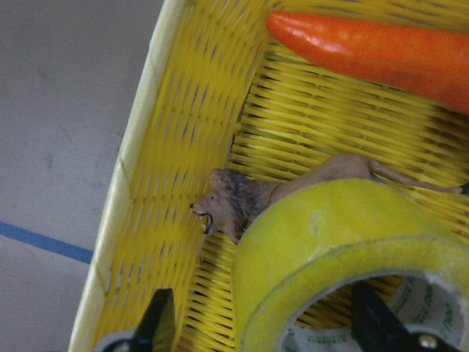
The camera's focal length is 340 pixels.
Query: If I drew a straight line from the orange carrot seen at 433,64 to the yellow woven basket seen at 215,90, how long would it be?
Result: About 10.1 centimetres
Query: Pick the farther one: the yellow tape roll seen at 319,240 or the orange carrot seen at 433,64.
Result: The orange carrot
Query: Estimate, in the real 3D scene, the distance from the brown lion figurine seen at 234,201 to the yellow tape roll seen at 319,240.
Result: About 5.6 centimetres
